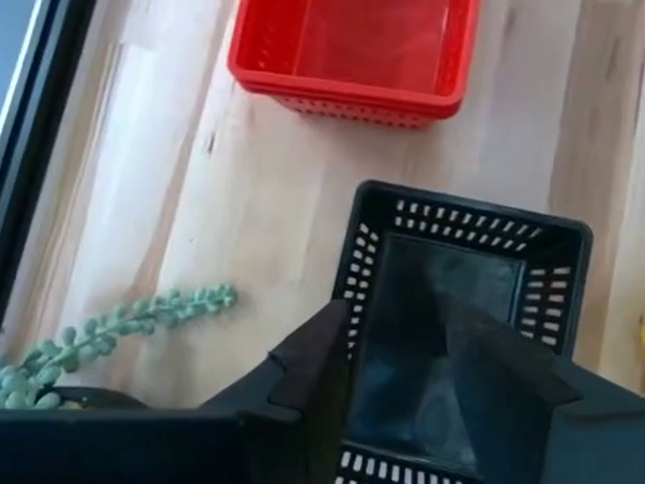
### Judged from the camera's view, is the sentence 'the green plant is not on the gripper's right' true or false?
True.

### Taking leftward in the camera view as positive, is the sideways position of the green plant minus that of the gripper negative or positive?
Positive.

